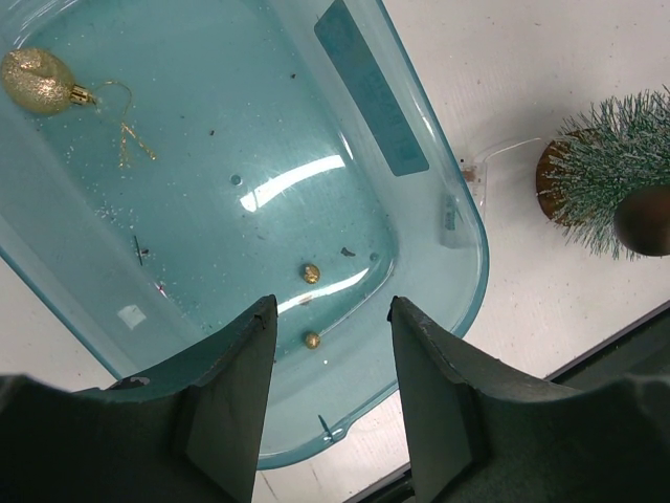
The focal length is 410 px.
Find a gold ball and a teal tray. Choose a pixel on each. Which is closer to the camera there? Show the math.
Gold ball: at (37, 80), depth ≈ 24.3 cm
Teal tray: at (263, 137), depth ≈ 31.6 cm
Compare the depths: 24.3 < 31.6
Answer: gold ball
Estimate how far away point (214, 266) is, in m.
0.322
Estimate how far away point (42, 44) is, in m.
0.263
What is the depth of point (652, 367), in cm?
50.5
